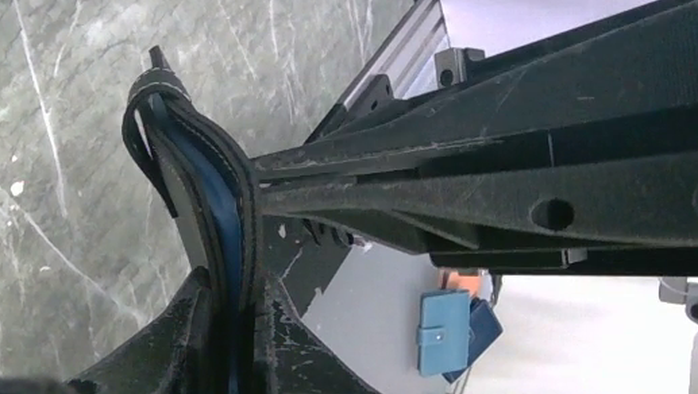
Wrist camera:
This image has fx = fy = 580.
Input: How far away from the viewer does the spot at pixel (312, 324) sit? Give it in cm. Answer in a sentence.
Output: Relative to the camera, the spot at pixel (312, 324) sits at a depth of 53.6 centimeters.
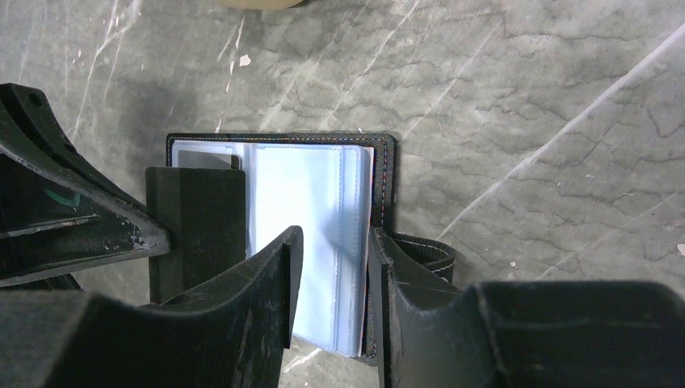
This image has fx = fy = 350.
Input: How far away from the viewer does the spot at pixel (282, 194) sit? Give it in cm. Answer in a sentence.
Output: Relative to the camera, the spot at pixel (282, 194) sits at a depth of 17.5 centimeters.
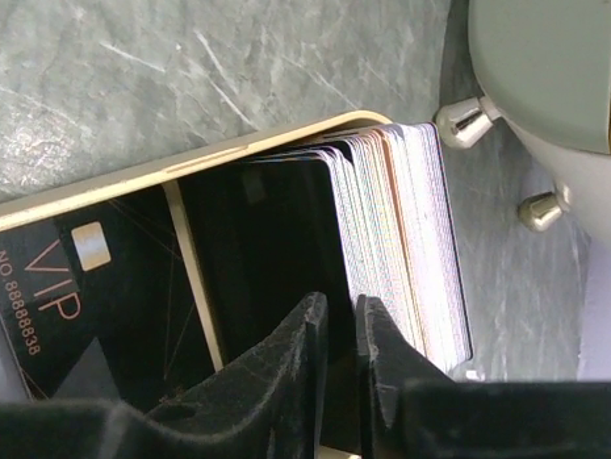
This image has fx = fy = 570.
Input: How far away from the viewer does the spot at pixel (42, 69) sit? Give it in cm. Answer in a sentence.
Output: Relative to the camera, the spot at pixel (42, 69) sits at a depth of 15.2 centimeters.
